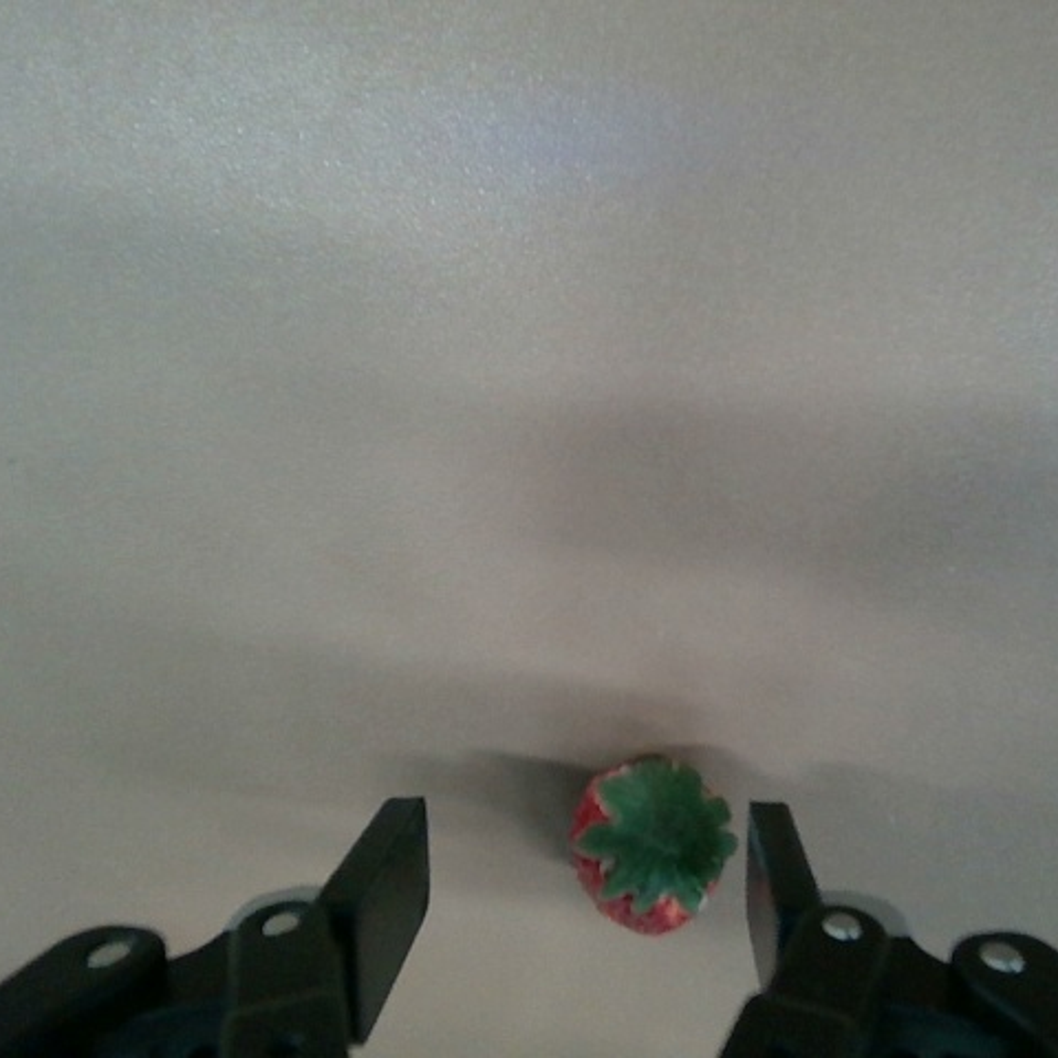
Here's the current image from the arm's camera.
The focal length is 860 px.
### Determine the physical width of the small red strawberry near (651, 838). Roughly is fine.
3 centimeters

### What's the depth of the small red strawberry near (651, 838) in this frame? Roughly is fine.
15 centimeters

